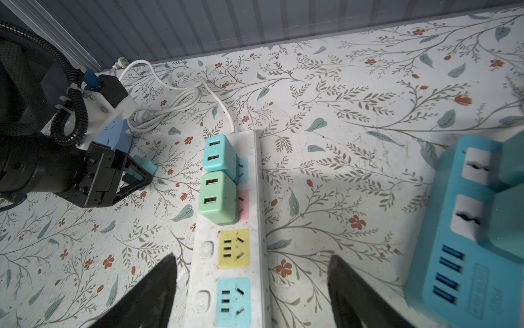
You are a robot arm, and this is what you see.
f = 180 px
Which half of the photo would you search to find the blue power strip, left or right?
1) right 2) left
1

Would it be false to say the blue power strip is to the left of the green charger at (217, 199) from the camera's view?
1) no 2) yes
2

